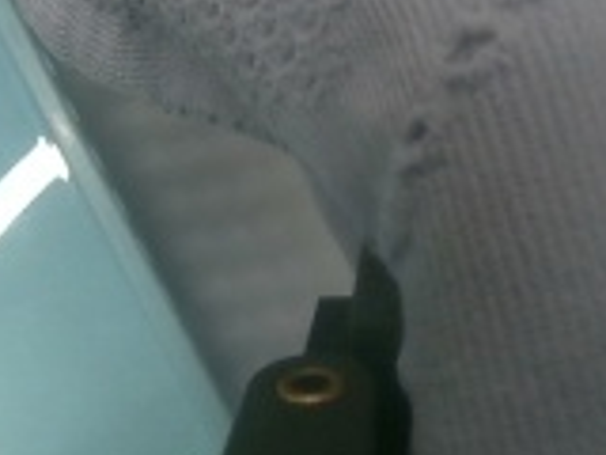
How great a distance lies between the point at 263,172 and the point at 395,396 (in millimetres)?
196

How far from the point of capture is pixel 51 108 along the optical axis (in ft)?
0.593

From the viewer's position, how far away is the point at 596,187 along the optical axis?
0.224ft

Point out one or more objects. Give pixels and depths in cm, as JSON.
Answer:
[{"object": "cloth", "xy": [551, 320], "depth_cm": 6.9}]

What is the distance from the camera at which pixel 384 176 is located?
77mm

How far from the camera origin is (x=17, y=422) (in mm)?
266

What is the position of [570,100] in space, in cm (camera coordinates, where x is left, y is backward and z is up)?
(-2.3, -6.9, 1.1)

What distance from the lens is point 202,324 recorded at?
270 millimetres

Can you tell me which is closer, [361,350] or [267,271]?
[361,350]

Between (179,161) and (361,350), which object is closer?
(361,350)

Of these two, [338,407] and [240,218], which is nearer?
[338,407]

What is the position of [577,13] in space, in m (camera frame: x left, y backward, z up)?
(-0.024, -0.069, 0.019)

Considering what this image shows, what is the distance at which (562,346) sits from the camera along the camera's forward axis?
0.225 feet

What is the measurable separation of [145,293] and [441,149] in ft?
0.400

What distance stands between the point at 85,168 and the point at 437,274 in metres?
0.125

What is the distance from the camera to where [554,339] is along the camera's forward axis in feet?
0.226

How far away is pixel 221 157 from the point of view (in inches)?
10.59

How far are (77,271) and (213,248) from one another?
0.041 metres
